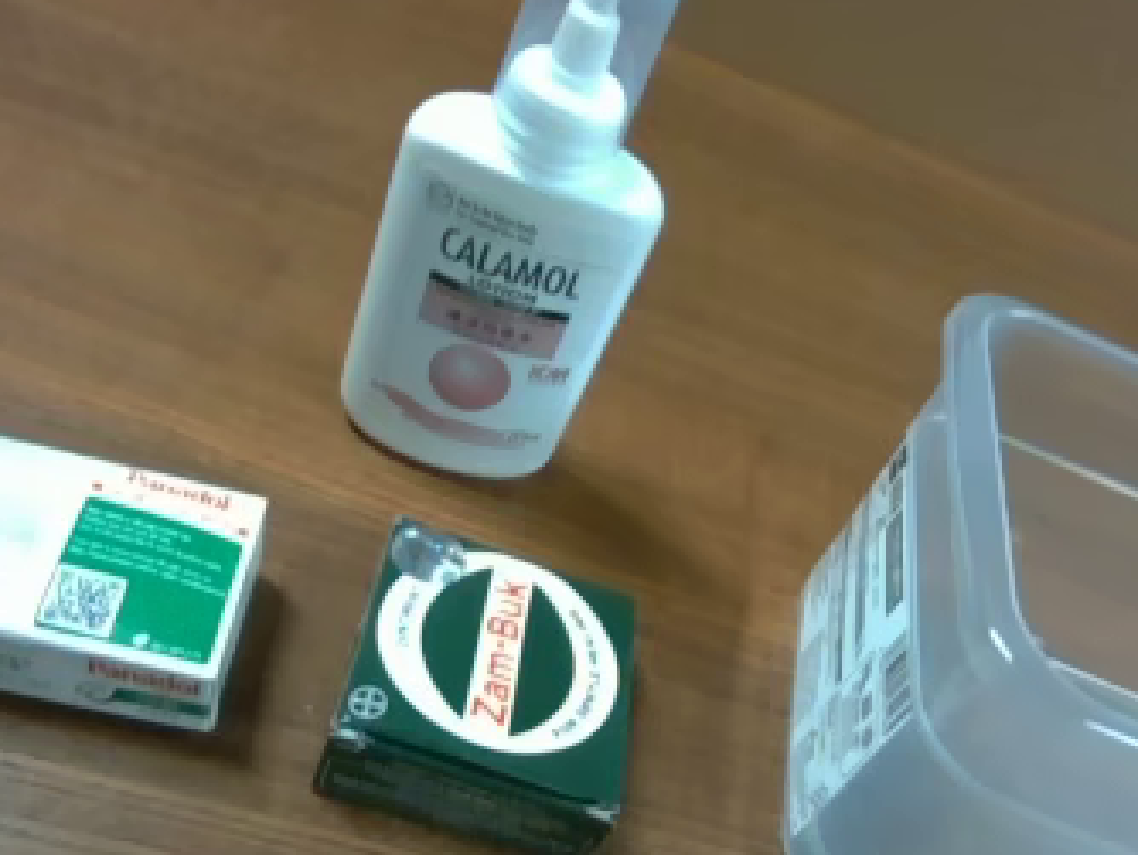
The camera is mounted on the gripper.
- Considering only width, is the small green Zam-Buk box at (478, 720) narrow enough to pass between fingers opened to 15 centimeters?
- Yes
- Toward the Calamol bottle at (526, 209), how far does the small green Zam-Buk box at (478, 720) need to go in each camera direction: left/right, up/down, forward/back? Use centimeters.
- Right: 1.0 centimeters, then up: 11.1 centimeters, then forward: 1.4 centimeters
